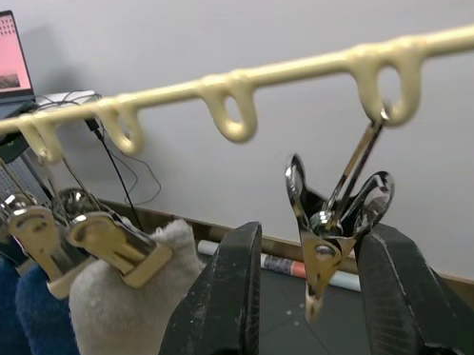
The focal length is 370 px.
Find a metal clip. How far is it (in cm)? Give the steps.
Pixel: (329, 225)
Opposite edges: (299, 228), (383, 215)
Size in pixels = √((383 - 299)² + (228 - 215)²) = 85 px
Real size ≈ 2.4 cm
Depth = focal length × real size / size in pixels = 370 × 2.4 / 85 = 10.4 cm
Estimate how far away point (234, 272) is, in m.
0.075
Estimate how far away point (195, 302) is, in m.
0.069
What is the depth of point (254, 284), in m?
0.076
